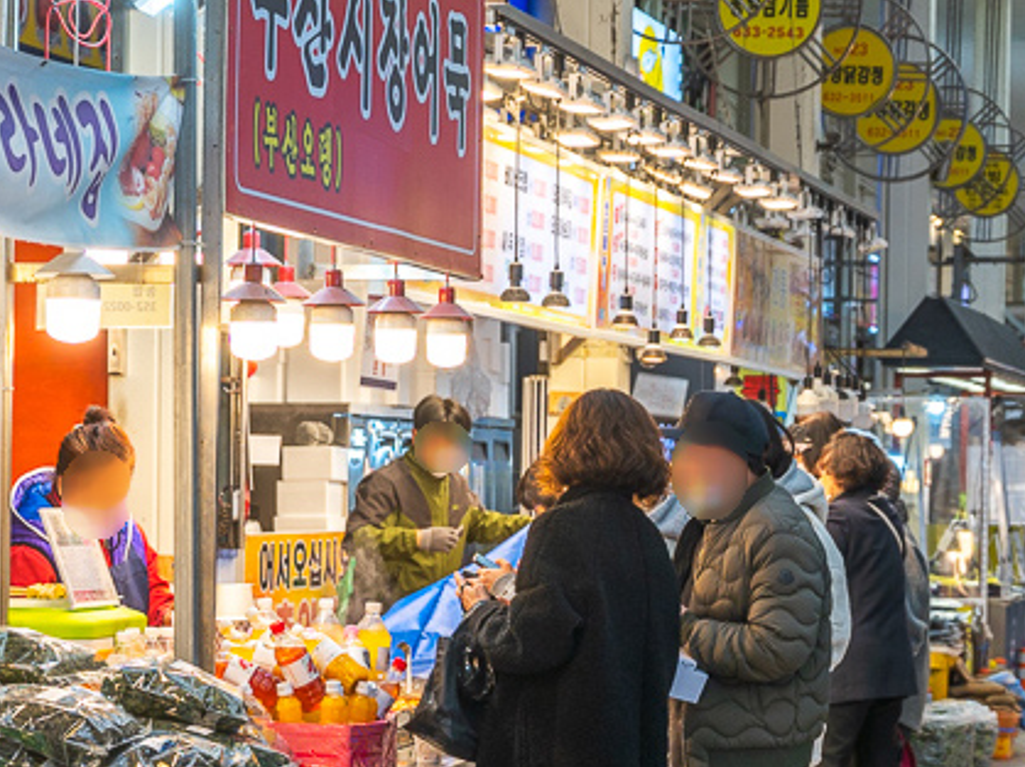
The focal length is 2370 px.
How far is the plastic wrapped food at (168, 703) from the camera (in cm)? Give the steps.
Edges: (101, 686), (252, 711)
Real span ≈ 34.4 cm
Span in the image = √((252 - 101)² + (711 - 686)²) = 153 px
Depth = focal length · real span / span in the image = 2370 · 34.4 / 153 = 532.9 cm
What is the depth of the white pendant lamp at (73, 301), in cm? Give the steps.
Edges: (73, 248), (73, 344)
Real span ≈ 29.1 cm
Span in the image = 344 - 248 = 96 px
Depth = focal length · real span / span in the image = 2370 · 29.1 / 96 = 718.4 cm
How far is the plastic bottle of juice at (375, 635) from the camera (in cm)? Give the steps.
Edges: (366, 604), (386, 677)
Real span ≈ 20.4 cm
Span in the image = √((386 - 366)² + (677 - 604)²) = 76 px
Depth = focal length · real span / span in the image = 2370 · 20.4 / 76 = 636.2 cm
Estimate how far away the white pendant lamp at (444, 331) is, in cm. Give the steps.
Edges: (449, 283), (442, 370)
Real span ≈ 32.6 cm
Span in the image = √((449 - 442)² + (370 - 283)²) = 87 px
Depth = focal length · real span / span in the image = 2370 · 32.6 / 87 = 888.1 cm
